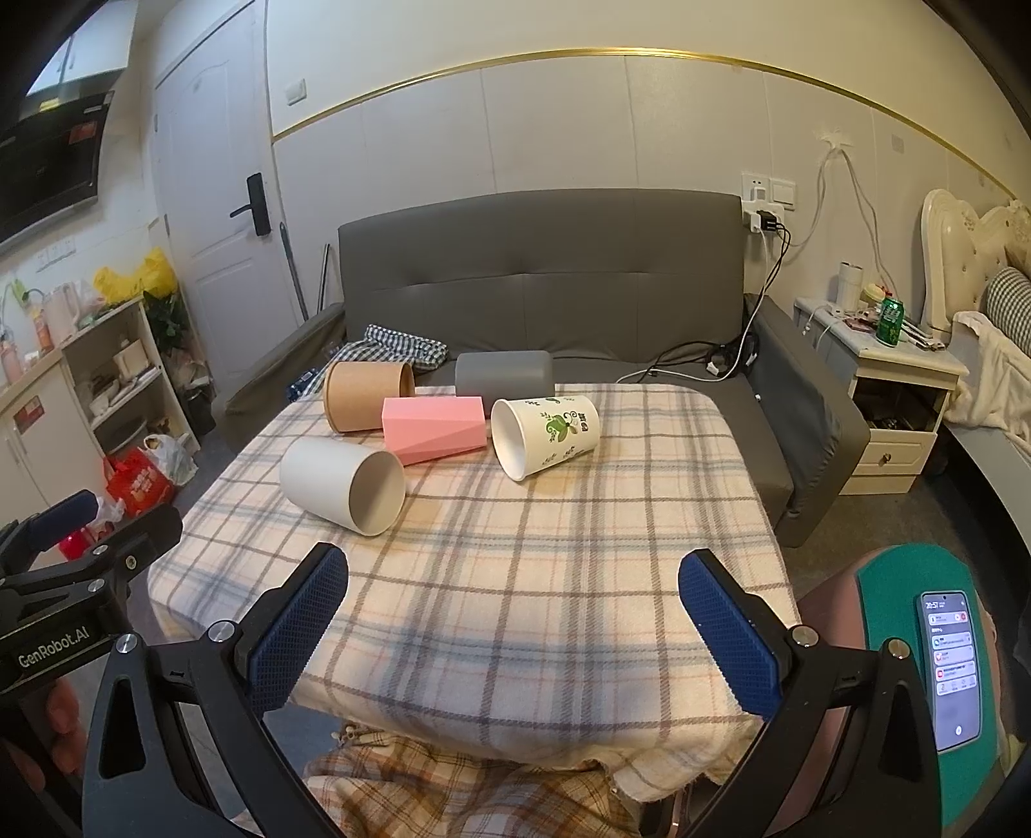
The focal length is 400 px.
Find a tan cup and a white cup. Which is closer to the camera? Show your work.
Tan cup: at (356, 388), depth ≈ 40.3 cm
White cup: at (535, 434), depth ≈ 31.9 cm
Compare the depths: 31.9 < 40.3
Closer: white cup
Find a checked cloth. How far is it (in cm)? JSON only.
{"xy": [513, 621], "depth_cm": 23.7}
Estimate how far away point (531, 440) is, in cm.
31.7
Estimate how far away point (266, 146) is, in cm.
95.1
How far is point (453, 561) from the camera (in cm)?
28.3
